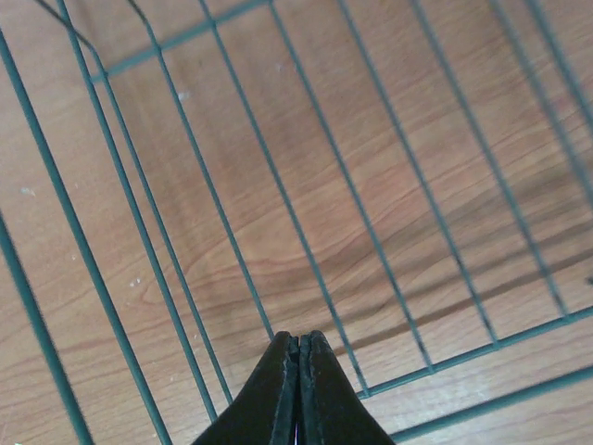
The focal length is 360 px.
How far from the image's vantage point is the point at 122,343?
0.647 ft

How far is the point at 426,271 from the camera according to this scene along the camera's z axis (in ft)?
0.59

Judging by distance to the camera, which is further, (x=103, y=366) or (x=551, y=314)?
(x=103, y=366)

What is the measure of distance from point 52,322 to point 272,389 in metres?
0.19

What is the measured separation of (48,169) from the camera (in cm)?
20.0

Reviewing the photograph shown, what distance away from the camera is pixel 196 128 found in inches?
7.54

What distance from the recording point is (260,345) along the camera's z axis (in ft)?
0.62

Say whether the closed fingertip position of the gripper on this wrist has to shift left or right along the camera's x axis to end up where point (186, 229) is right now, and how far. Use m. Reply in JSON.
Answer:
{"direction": "left", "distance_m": 0.060}

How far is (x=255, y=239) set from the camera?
7.45 inches

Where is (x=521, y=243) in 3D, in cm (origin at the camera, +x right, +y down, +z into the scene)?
(11.0, 1.1, 17.6)

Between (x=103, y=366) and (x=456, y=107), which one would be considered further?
(x=103, y=366)

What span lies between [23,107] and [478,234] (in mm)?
254

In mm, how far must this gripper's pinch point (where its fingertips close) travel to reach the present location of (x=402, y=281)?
101

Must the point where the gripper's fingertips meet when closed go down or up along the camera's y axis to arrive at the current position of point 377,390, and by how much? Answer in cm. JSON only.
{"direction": "down", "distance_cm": 5.4}

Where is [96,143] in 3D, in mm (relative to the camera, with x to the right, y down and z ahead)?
(-109, -42, 197)

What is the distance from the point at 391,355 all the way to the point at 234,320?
8.2cm

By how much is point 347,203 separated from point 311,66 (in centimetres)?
7.3

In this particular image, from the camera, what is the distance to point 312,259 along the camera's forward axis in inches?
7.33

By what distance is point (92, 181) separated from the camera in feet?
0.65

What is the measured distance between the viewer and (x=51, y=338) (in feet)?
0.66

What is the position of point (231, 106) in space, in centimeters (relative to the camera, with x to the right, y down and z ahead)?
(-3.4, -6.0, 19.0)

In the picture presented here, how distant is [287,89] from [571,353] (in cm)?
19.2

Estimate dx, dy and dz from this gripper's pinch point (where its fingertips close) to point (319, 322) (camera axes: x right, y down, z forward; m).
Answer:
(0.010, 0.019, 0.091)

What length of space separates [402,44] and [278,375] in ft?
0.57
